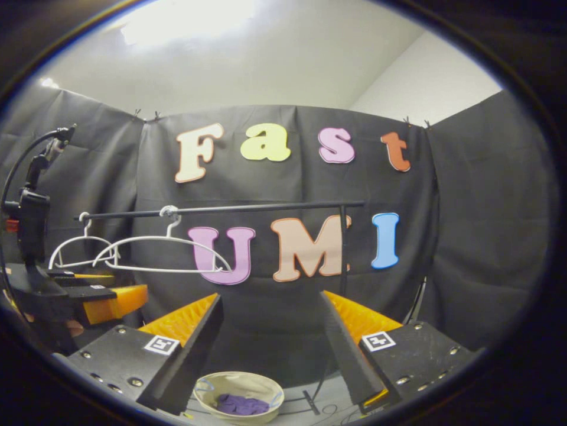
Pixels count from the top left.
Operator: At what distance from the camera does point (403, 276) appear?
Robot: About 76.9cm.
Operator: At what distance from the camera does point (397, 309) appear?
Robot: About 74.7cm.
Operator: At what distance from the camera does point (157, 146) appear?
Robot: About 78.7cm.
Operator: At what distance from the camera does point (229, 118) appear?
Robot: About 87.7cm.
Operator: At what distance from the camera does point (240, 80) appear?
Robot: About 97.4cm.
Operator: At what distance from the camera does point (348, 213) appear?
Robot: About 80.7cm.
